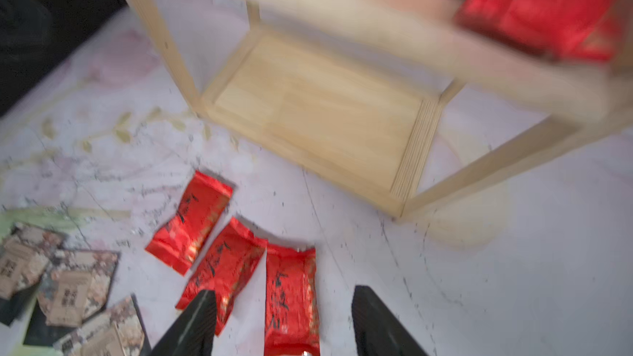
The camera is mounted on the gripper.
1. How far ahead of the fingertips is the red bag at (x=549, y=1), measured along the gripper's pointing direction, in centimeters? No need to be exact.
The red bag at (x=549, y=1) is 5 cm ahead.
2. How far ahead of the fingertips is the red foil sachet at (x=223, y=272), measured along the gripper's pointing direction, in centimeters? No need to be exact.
The red foil sachet at (x=223, y=272) is 11 cm ahead.
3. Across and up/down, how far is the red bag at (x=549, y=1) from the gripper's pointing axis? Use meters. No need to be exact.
The alignment correction needed for the red bag at (x=549, y=1) in the tool frame is 0.10 m right and 0.10 m up.
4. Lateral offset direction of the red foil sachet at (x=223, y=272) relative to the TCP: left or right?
Hmm, left.
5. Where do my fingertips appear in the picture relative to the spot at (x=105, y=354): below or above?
The fingertips appear above the spot at (x=105, y=354) in the picture.
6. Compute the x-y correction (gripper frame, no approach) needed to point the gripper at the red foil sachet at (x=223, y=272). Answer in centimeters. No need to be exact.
The alignment correction needed for the red foil sachet at (x=223, y=272) in the gripper's own frame is 6 cm left and 12 cm down.
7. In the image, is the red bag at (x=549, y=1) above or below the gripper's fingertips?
The red bag at (x=549, y=1) appears above the gripper's fingertips in the image.
